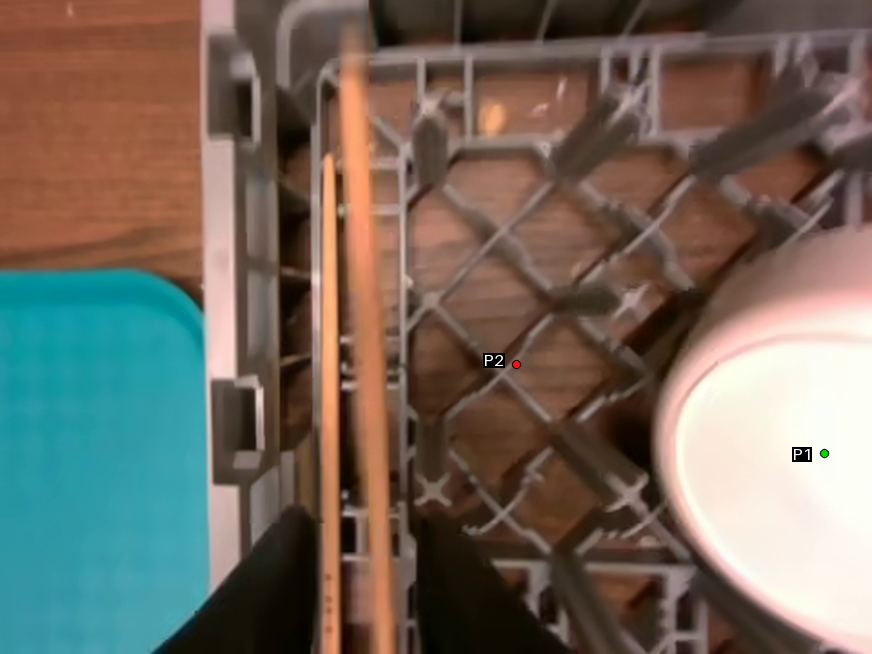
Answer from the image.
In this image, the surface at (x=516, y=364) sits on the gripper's right.
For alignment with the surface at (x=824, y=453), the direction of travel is right.
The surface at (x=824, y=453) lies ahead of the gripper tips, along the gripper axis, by 1.9 inches.
